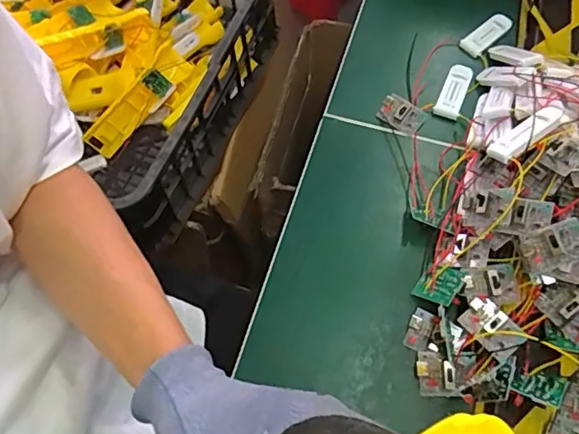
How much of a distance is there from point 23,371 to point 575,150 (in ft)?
1.307

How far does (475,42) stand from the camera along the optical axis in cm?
47.1

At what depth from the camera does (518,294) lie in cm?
35.0

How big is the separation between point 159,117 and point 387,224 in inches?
15.87

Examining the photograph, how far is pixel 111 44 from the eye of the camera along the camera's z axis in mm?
679

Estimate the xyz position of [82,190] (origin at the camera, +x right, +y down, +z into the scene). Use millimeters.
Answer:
(-154, -22, 403)

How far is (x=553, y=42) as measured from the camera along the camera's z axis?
45.4 cm

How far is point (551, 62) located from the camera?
0.415 meters

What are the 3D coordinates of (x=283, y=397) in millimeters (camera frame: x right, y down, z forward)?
(-2, 90, 283)

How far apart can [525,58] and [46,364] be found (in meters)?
0.440

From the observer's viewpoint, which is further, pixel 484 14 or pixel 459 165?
pixel 484 14

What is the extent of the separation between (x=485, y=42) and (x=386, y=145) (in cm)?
14.9

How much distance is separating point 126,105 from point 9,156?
34.4 cm

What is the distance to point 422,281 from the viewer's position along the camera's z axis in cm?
37.2

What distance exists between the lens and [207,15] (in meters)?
0.764

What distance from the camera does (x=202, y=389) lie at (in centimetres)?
29.3

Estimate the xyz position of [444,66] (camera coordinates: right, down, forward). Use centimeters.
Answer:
(14.2, -13.7, 46.6)

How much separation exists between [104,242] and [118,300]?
0.050 metres

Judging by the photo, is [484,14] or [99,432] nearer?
[99,432]

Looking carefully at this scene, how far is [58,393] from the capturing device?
39.0 cm
